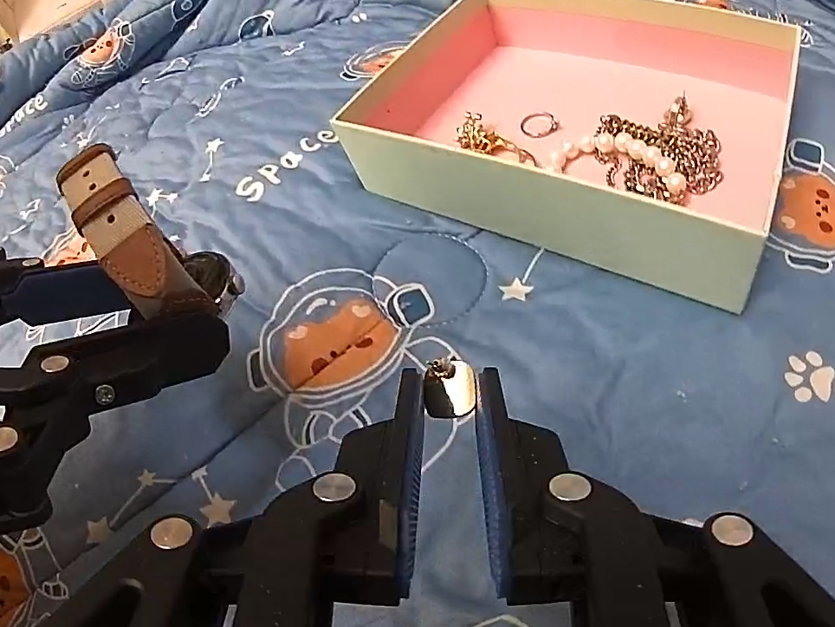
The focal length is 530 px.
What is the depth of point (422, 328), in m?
0.210
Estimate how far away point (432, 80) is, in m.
0.304
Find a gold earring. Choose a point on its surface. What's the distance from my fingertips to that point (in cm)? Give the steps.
Where the fingertips would meet: pixel (450, 393), depth ≈ 12.9 cm
Gold earring: pixel (454, 389), depth ≈ 12.2 cm
Forward = object depth - fingertip depth = 12.2 - 12.9 = -0.7 cm
Right of the fingertips ≈ 0.1 cm
Down from the fingertips ≈ -0.3 cm
Total distance = √(forward² + right² + down²) = √((-0.7)² + 0.1² + (-0.3)²) = 0.8 cm
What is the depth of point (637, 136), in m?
0.252
